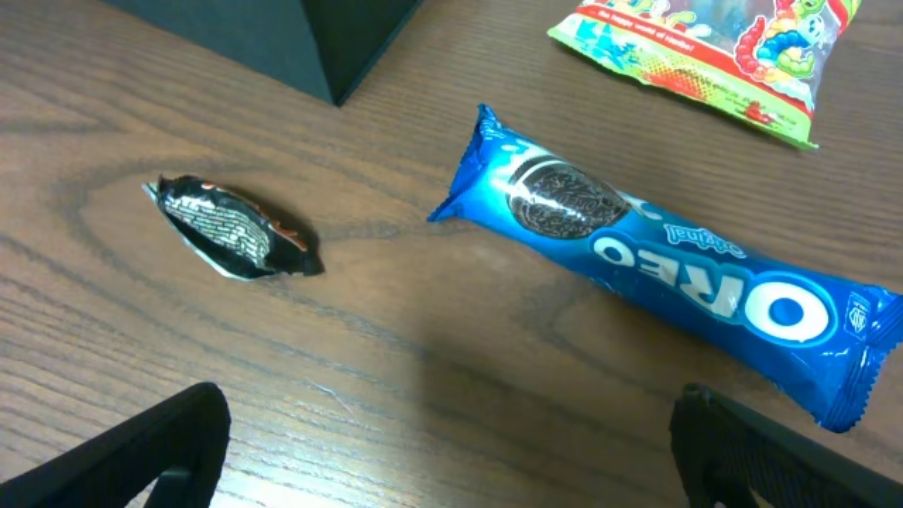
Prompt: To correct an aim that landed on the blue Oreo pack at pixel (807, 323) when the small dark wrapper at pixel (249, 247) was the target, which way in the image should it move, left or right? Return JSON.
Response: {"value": "left"}

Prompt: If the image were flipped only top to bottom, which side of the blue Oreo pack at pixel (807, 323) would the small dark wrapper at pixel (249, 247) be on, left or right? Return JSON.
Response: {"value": "left"}

